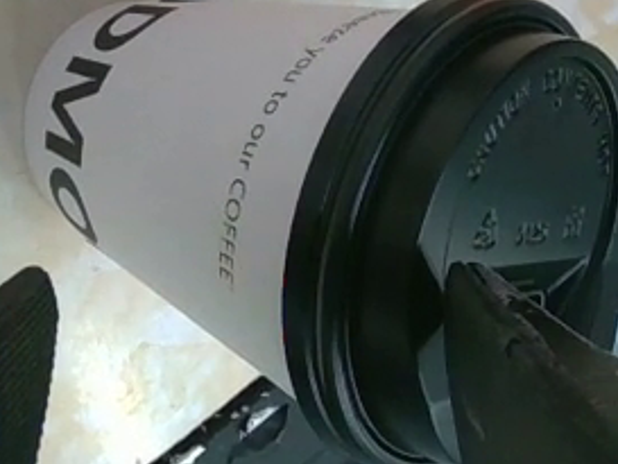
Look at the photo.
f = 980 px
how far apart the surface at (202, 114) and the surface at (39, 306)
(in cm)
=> Taking depth into account, the surface at (202, 114) and the surface at (39, 306) are 5.7 centimetres apart.
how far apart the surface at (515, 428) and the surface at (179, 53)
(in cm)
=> Taking depth into account, the surface at (515, 428) and the surface at (179, 53) are 11.1 centimetres apart.
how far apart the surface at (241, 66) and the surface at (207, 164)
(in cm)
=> Taking depth into account, the surface at (241, 66) and the surface at (207, 164) are 2.0 centimetres apart.
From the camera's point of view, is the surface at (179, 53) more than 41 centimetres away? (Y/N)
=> N.
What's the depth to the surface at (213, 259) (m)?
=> In this image, the depth of the surface at (213, 259) is roughly 0.171 metres.
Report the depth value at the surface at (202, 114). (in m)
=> The range from the camera to the surface at (202, 114) is 0.178 metres.
